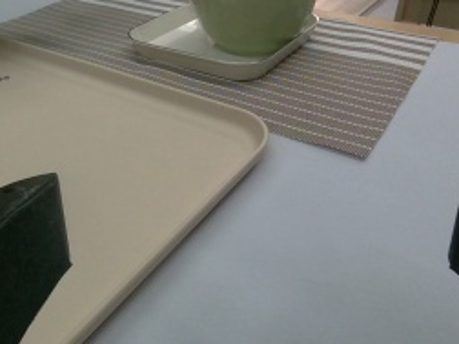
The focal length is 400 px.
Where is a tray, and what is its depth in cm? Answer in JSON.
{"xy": [4, 113], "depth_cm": 29.4}
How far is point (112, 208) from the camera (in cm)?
21.6
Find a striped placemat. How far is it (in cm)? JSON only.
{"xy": [326, 99], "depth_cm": 30.6}
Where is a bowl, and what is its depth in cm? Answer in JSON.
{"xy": [254, 17], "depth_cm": 32.3}
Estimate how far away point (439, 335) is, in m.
0.16
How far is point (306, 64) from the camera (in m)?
0.36
